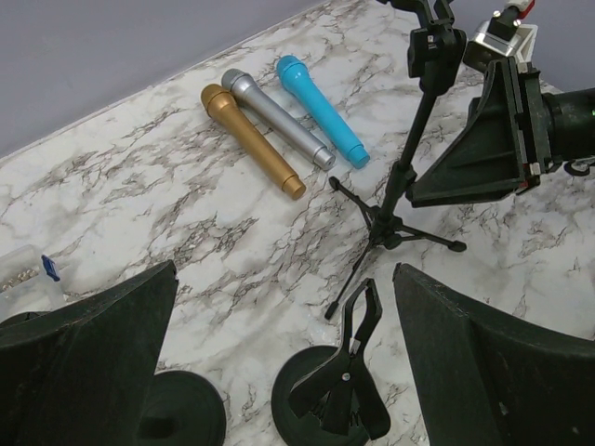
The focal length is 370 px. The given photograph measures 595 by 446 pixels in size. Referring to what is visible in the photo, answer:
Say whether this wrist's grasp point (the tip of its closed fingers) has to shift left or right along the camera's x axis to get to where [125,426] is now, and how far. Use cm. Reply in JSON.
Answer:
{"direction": "left", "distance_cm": 4.6}

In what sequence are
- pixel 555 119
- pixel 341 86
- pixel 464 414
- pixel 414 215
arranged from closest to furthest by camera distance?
pixel 464 414 → pixel 555 119 → pixel 414 215 → pixel 341 86

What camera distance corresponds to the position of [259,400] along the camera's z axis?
1.241ft

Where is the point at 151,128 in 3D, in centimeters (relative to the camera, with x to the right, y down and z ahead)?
(-23.5, -15.6, 57.2)

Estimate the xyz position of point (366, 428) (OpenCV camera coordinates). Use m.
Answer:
(0.033, 0.098, 0.176)

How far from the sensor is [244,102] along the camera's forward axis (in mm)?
568

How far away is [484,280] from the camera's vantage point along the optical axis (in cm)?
44.6

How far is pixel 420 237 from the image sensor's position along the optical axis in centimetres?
43.7

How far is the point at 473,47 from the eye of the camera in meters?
0.327

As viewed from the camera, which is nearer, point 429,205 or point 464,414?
point 464,414

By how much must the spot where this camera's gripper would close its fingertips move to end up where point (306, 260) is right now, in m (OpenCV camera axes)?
(0.014, 0.023, 0.310)

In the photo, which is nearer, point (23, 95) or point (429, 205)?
point (429, 205)

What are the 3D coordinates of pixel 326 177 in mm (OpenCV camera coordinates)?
(38, -73, 525)

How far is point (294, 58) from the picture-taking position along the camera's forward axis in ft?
1.924

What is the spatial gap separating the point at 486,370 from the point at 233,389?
35.6cm

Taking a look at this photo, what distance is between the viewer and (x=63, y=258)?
459 mm

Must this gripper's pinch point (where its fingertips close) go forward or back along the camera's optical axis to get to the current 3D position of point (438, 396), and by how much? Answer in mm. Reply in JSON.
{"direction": "back", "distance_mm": 45}

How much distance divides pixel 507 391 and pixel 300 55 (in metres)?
0.692

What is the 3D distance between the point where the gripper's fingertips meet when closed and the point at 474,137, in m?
0.226

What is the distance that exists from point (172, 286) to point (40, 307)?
1.251 ft

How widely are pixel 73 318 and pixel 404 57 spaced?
70.9 cm

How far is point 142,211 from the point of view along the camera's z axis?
494mm

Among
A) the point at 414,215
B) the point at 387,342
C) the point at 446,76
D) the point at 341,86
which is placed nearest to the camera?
the point at 446,76

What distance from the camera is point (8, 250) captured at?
1.526 ft

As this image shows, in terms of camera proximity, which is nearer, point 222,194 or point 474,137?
point 474,137

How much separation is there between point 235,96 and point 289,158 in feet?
0.450

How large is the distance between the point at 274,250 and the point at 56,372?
38.8 centimetres
